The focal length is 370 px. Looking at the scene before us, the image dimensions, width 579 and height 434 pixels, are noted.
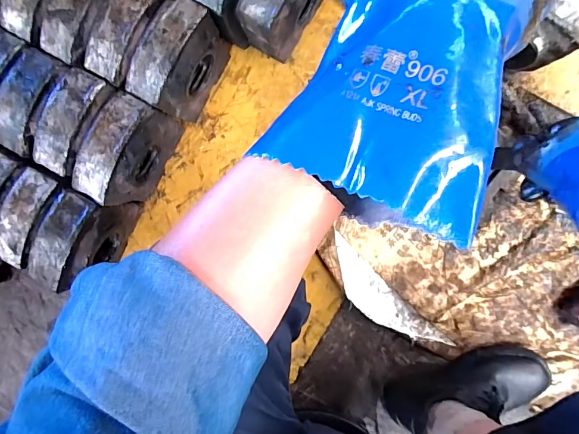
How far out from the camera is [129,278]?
0.164 m

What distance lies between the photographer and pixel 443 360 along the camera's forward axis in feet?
2.235

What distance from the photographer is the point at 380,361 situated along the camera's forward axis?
27.18 inches

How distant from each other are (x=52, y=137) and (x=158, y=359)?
0.495 metres

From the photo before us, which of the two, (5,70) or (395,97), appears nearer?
(395,97)

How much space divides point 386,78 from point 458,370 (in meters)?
0.639

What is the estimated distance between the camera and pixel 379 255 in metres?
0.658

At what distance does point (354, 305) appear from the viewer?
2.126ft

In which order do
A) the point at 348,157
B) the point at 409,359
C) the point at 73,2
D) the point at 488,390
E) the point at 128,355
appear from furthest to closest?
the point at 409,359 → the point at 488,390 → the point at 73,2 → the point at 348,157 → the point at 128,355

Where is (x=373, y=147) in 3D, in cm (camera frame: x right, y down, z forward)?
(3.7, -3.1, 16.9)

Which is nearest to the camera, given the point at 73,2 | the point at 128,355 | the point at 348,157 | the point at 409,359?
the point at 128,355

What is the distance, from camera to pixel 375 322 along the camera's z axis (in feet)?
2.175

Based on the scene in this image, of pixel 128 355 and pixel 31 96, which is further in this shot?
pixel 31 96

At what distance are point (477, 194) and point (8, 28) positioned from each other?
2.225ft

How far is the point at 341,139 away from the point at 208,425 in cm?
14.3

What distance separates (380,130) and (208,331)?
4.64 inches

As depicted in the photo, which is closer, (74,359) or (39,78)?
(74,359)

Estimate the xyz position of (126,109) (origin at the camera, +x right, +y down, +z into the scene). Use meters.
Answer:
(-0.236, -0.156, 0.515)

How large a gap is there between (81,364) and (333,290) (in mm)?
553

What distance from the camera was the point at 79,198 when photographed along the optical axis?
52.8cm

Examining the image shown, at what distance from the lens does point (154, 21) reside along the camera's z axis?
0.499m

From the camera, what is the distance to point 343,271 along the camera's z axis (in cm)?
64.5

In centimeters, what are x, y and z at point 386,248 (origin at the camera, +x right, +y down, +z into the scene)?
(16.4, 5.4, 65.9)
